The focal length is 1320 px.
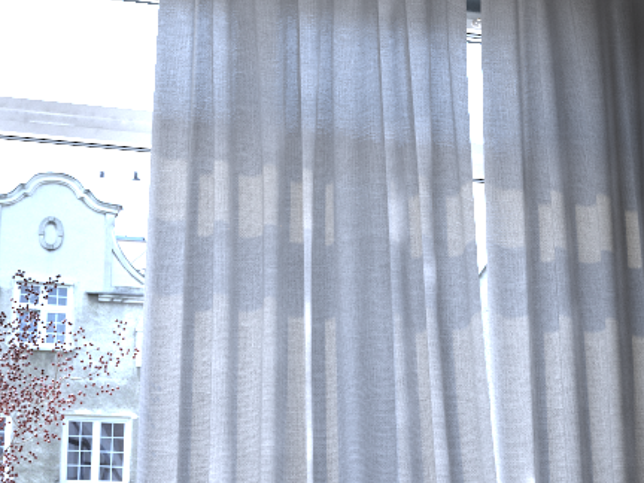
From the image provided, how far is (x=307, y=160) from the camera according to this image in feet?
11.2

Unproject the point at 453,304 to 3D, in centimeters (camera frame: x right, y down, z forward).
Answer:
(33, 16, 334)

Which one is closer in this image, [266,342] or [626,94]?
[266,342]

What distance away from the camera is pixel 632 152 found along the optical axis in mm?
3672

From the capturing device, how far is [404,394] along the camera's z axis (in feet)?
10.7

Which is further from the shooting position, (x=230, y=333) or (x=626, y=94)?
(x=626, y=94)

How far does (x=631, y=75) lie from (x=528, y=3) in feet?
1.20

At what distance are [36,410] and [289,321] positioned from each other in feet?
2.43

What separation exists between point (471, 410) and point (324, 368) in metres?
0.39

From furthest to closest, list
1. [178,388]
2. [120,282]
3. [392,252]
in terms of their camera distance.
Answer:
[120,282]
[392,252]
[178,388]

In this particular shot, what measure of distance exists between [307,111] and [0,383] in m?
1.04

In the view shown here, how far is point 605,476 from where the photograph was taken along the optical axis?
10.9 feet

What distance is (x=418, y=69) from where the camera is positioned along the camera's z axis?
361cm

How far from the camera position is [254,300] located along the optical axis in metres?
3.23

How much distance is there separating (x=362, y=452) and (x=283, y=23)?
114 centimetres

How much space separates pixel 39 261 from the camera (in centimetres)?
357

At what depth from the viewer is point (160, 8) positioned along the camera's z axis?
137 inches

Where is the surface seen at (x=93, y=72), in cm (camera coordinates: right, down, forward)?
(-64, -48, 378)

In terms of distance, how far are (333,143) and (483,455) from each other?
884mm

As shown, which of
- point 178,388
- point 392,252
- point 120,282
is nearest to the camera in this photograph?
point 178,388

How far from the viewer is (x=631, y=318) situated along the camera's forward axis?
346 cm

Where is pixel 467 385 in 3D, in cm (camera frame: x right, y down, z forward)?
(36, 36, 328)

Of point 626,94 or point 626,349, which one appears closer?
point 626,349
